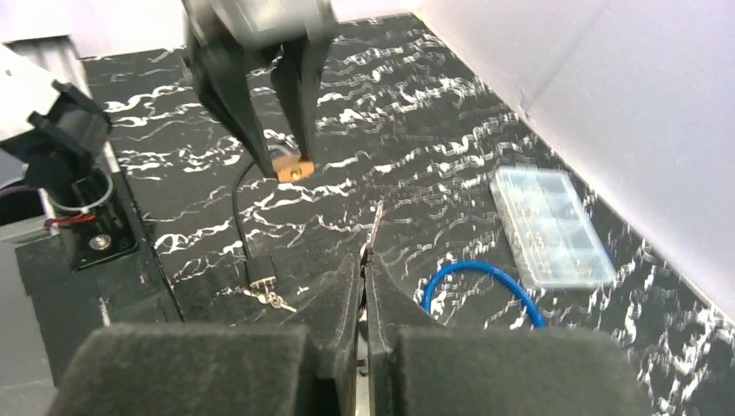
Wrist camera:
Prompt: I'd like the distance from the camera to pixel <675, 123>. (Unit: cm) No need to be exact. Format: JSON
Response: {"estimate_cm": 58}

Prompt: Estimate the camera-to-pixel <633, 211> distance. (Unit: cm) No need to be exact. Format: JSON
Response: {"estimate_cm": 68}

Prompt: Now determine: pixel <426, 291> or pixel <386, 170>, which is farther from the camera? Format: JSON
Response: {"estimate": "pixel <386, 170>"}

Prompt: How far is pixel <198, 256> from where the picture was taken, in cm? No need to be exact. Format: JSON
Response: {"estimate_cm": 46}

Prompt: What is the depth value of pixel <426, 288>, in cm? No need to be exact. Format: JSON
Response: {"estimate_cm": 50}

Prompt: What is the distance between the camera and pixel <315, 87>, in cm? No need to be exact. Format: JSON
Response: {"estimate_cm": 26}

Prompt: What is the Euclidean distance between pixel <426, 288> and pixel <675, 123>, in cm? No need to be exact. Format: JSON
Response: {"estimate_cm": 48}

